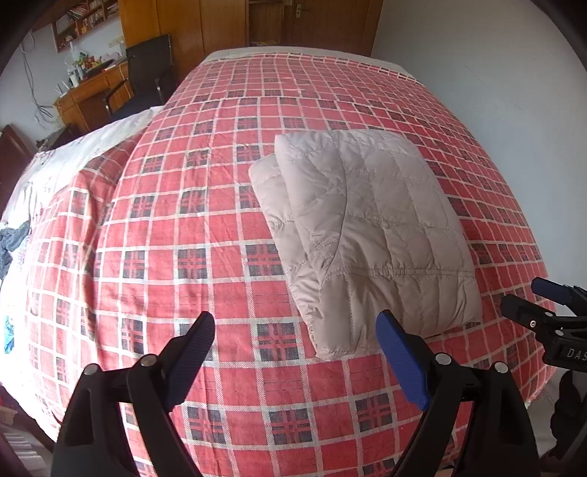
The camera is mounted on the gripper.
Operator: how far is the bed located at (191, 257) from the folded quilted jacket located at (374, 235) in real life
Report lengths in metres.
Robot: about 0.226 m
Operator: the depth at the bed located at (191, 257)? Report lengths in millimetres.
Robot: about 282 mm
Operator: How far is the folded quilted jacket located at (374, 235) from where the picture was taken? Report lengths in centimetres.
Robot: about 20.8 cm
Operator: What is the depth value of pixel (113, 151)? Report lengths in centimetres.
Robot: about 37.7 cm
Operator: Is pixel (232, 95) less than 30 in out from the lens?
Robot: yes
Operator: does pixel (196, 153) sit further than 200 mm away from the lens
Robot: yes
